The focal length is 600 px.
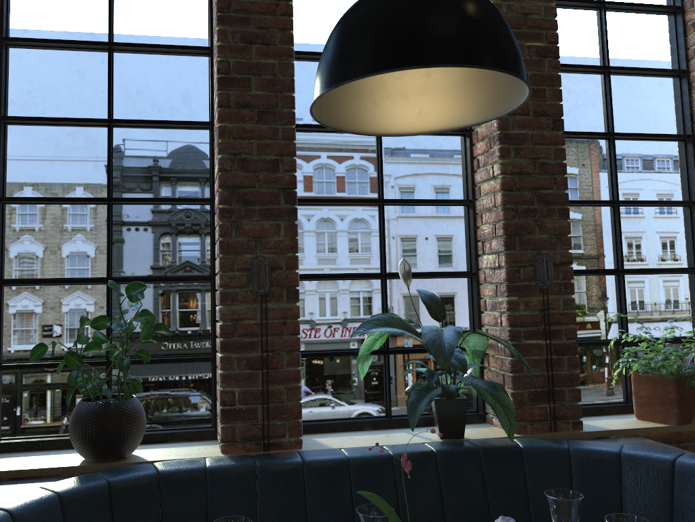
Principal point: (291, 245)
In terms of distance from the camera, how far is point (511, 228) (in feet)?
8.41

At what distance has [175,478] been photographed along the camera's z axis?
207 centimetres

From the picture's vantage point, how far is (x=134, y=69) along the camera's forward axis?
8.67 feet

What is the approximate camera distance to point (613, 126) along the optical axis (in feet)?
9.82

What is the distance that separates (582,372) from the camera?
2874 mm

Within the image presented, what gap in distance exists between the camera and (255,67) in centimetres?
244

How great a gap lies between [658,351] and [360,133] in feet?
6.27

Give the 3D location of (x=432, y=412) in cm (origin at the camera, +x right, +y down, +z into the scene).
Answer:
(65, 76, 273)

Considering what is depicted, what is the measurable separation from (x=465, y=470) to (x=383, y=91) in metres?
1.44

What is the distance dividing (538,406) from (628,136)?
4.80 ft

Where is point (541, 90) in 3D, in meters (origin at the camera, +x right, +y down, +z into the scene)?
(1.11, -0.68, 2.65)

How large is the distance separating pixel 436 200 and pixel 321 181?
549mm

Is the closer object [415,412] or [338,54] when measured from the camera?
[338,54]

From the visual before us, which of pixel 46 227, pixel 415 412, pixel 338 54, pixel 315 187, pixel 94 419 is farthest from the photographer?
pixel 315 187

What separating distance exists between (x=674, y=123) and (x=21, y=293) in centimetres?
327

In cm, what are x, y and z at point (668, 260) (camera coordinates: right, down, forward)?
(190, 8, 301)

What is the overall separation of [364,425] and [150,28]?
1999 mm

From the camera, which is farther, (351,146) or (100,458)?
(351,146)

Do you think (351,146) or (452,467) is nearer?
(452,467)

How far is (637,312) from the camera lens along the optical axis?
2.95 meters

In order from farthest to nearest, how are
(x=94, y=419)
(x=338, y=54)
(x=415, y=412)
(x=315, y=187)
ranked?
(x=315, y=187) → (x=415, y=412) → (x=94, y=419) → (x=338, y=54)

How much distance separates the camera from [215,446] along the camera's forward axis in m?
2.40

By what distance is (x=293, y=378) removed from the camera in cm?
235
